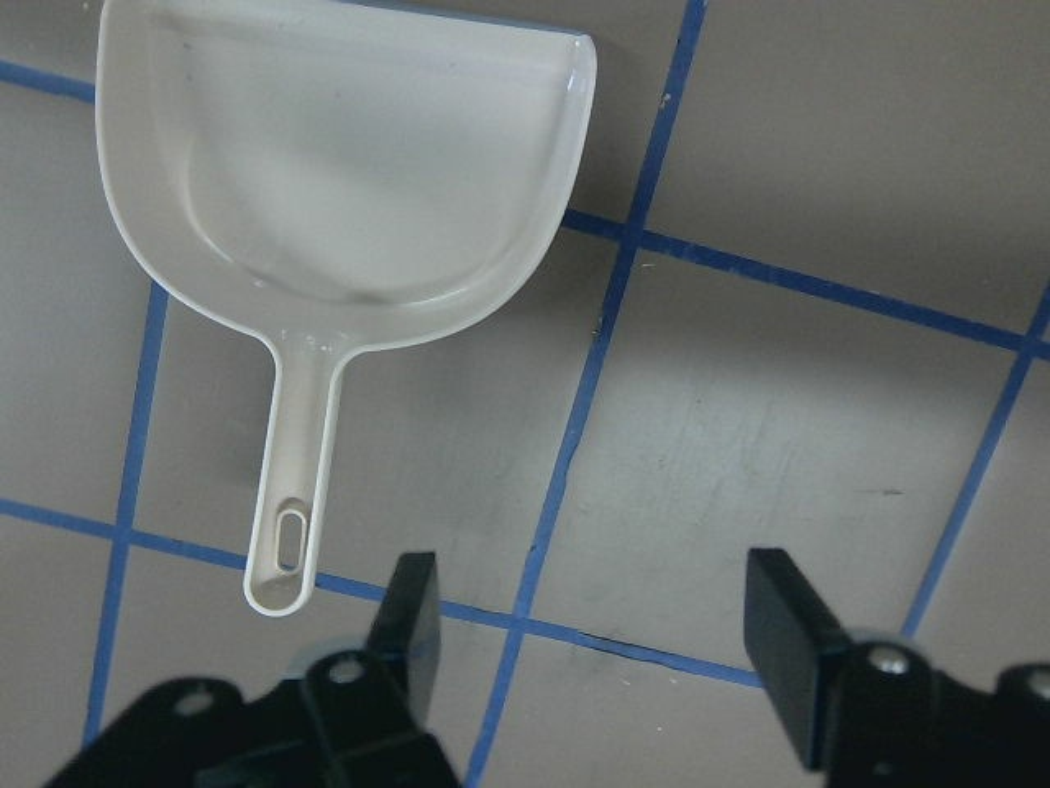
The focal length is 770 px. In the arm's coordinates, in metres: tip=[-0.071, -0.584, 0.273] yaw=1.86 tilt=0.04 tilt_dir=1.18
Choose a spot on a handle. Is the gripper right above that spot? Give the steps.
Handle: pixel (304, 409)
Spot straight below the gripper: (554, 348)
Gap right in the picture ≈ -0.120 m
Gap up in the picture ≈ -0.013 m
Picture right, in the arm's axes = (cos(yaw), sin(yaw)) = (cos(1.86), sin(1.86)) = (-0.285, 0.958)
Picture up, in the arm's axes = (-sin(yaw), cos(yaw)) = (-0.958, -0.285)
Move = gap right × picture right + gap up × picture up = -0.120 × (-0.285, 0.958) + (-0.013) × (-0.958, -0.285) = (0.047, -0.111) m
Goal = tip + move = (-0.071, -0.584) + (0.047, -0.111) = (-0.024, -0.695) m
Length of the move = √(0.047² + (-0.111)²) = 0.121 m
Lined up (within 0.02 m)? 0.121 ≥ 0.02, so no
